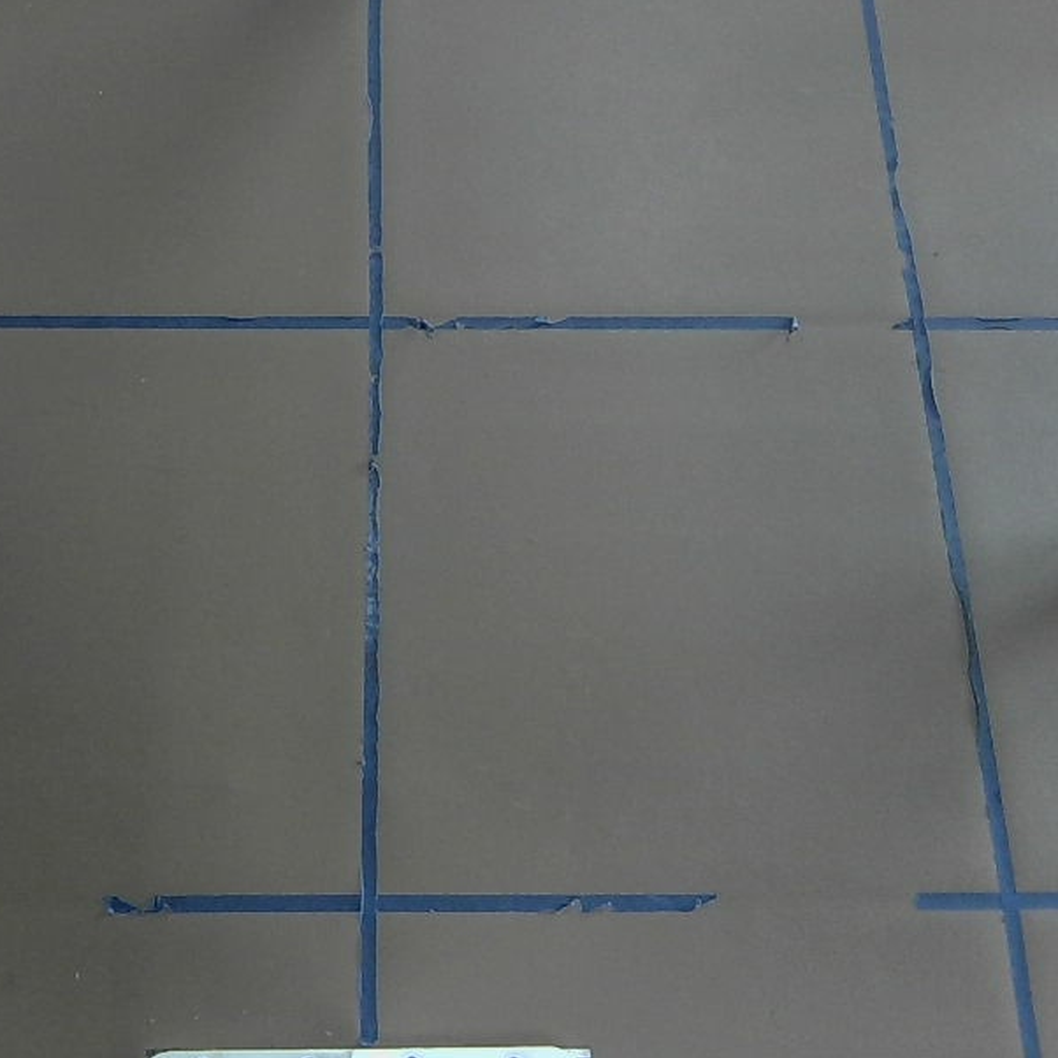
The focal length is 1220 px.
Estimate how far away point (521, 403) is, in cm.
88.0
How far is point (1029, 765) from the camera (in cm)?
79.1
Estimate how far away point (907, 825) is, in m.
0.777
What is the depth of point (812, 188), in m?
0.942
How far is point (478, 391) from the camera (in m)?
0.881
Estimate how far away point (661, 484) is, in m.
0.858
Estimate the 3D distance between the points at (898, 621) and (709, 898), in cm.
22.8
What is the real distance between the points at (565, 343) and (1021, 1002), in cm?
51.3
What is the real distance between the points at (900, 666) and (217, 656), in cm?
45.7
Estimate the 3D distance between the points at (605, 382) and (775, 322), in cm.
13.7
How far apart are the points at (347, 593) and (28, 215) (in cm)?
38.6
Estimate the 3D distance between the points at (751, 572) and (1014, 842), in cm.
23.3
